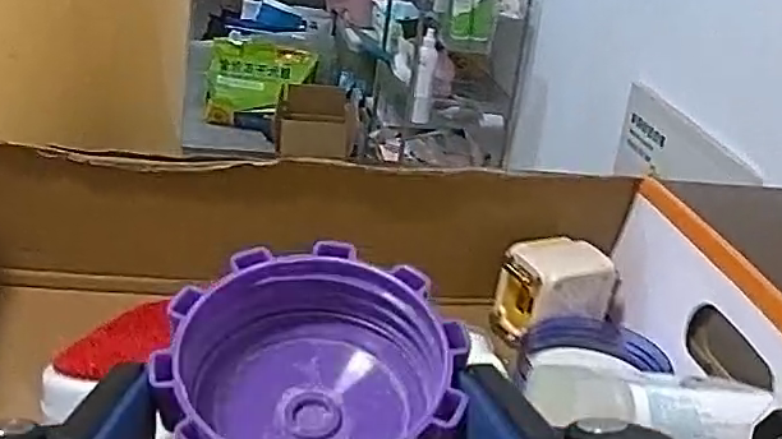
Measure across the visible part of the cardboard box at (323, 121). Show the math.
True size ≈ 18.6 cm
Edge pixels: (278, 119), (358, 123)
Apparent size = √((358 − 278)² + (123 − 119)²) = 80 px
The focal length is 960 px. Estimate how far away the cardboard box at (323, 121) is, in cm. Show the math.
Distance from the camera = focal length × true size ÷ apparent size = 960 × 18.6 ÷ 80 = 223.2 cm
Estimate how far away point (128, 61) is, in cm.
46.6
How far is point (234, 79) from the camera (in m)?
2.70
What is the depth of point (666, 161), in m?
1.40
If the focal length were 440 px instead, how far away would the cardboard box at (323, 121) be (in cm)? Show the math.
Distance from the camera = focal length × true size ÷ apparent size = 440 × 18.6 ÷ 80 = 102.3 cm
